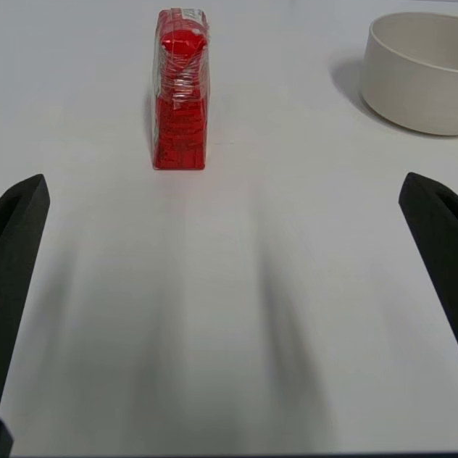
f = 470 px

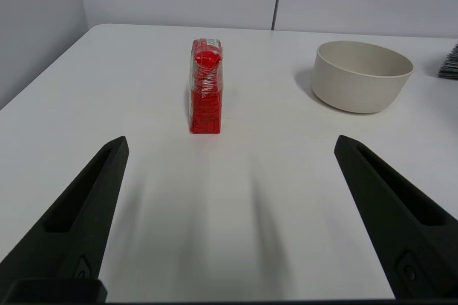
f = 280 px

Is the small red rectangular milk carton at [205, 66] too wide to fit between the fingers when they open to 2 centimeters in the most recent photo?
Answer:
Yes.
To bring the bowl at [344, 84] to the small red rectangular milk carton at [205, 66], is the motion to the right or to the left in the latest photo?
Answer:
Left.
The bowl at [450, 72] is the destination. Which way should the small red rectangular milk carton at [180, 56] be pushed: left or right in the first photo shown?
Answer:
Right.
